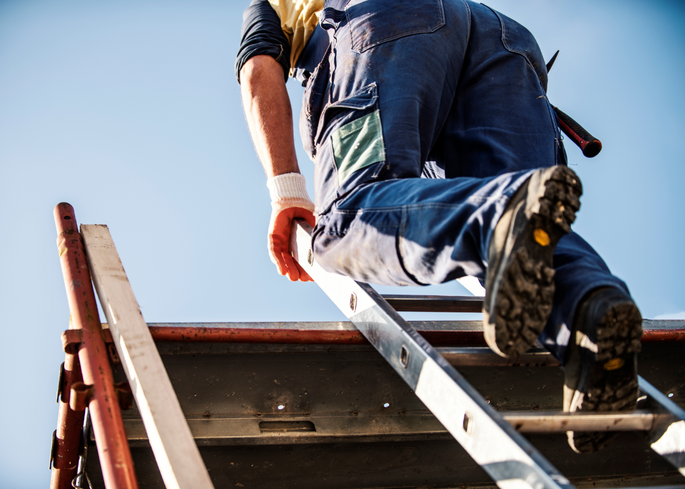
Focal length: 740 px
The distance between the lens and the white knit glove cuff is 5.4 ft.
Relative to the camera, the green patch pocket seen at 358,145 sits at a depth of 4.2 ft.
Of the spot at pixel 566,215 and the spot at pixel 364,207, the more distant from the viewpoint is the spot at pixel 364,207.
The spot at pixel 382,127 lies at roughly 4.2 ft from the camera.
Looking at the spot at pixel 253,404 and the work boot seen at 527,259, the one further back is the spot at pixel 253,404.
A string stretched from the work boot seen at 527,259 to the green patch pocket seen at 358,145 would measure 1.4 ft.
